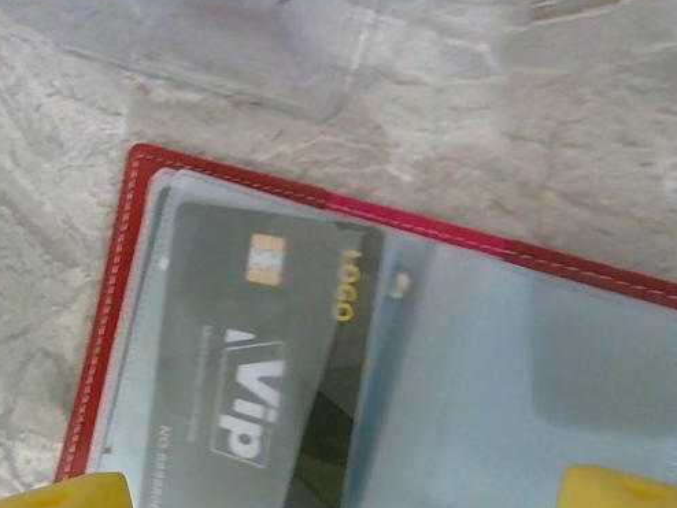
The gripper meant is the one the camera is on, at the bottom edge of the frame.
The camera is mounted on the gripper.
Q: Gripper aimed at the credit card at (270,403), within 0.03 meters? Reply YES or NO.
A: YES
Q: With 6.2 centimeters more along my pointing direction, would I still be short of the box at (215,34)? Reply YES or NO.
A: YES
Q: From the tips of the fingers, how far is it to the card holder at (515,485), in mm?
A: approx. 38 millimeters
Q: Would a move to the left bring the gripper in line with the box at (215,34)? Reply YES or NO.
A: YES
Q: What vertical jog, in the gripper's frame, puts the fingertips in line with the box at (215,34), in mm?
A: up by 74 millimeters
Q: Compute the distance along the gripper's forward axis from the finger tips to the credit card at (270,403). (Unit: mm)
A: approx. 32 millimeters
